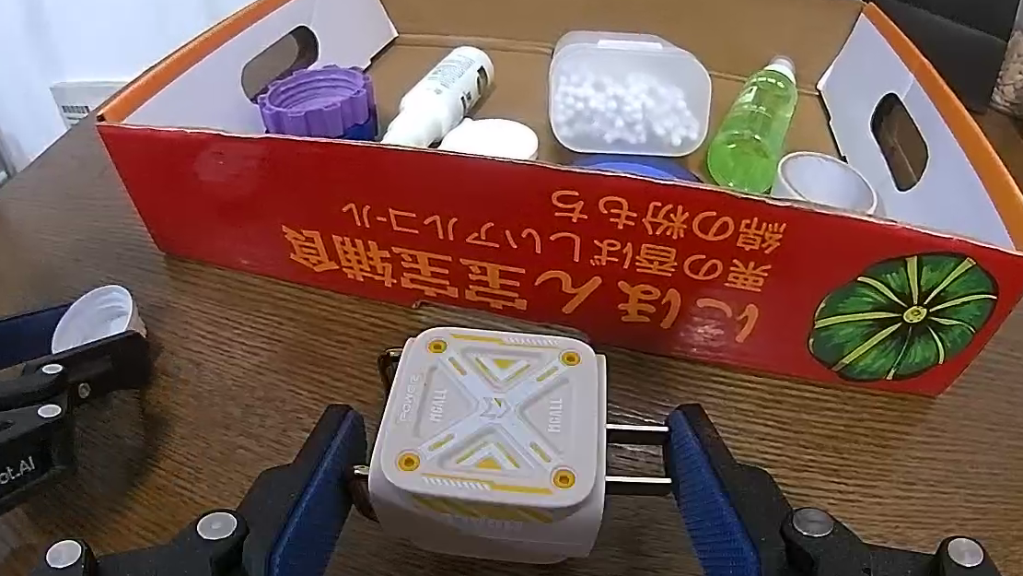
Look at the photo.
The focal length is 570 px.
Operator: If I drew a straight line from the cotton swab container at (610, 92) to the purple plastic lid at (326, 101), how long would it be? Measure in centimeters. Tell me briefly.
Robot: ~12.4 centimetres
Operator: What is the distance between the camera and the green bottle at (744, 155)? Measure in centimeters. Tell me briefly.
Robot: Maybe 21.7 centimetres.
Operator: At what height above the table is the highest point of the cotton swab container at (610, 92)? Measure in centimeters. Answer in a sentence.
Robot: Its top is 5.9 centimetres up.
